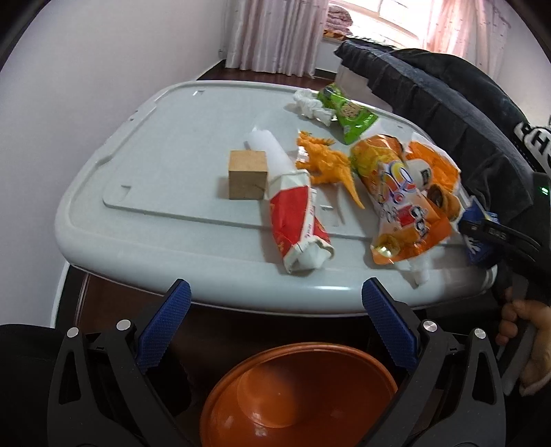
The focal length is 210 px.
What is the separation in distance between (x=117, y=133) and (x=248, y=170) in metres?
0.26

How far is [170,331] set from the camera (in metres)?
0.08

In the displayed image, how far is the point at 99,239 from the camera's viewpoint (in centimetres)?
15.1

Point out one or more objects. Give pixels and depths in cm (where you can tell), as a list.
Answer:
- green snack bag (351, 113): 28.9 cm
- orange chip bag (396, 199): 17.1 cm
- grey plastic lid (155, 138): 25.6 cm
- white tissue (310, 107): 31.3 cm
- orange toy dinosaur (327, 162): 21.5 cm
- box (477, 244)

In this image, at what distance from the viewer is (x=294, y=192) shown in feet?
0.56

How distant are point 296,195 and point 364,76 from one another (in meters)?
0.97

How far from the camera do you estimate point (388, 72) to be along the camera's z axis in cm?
55.4

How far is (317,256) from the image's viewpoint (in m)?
0.15

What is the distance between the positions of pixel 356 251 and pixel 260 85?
40.6 cm

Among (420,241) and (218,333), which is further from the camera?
(218,333)

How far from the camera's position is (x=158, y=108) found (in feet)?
1.03

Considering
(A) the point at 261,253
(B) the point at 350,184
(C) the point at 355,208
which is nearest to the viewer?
(A) the point at 261,253

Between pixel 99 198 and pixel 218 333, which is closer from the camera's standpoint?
pixel 99 198

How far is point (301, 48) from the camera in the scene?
1.40 metres

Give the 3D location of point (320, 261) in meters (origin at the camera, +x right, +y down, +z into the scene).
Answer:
(0.032, 0.028, 0.152)

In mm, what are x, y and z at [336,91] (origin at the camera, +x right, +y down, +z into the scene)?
(106, -234, 313)

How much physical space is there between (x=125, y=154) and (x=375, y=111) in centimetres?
52.0

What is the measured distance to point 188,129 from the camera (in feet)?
0.90
